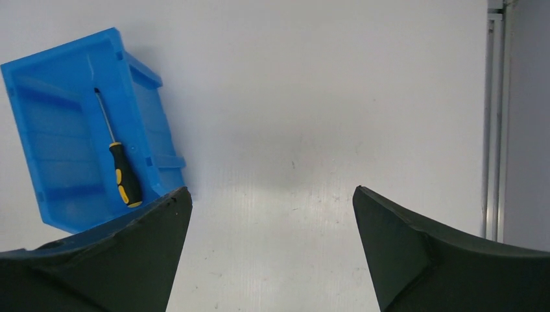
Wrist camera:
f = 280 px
Sideways adjustment for the screwdriver at pixel <123, 179>, in inches?
left 8.9

By how much, and which way, is the bin at pixel <58, 143> off to the side of the gripper, in inches?
left 11.7

How far forward until the jaws are level with the bin at pixel <58, 143>, in inches?
6.9

How far ahead, along the approach direction, is the screwdriver at pixel <123, 179> from the gripper fingers, in inches?
6.2

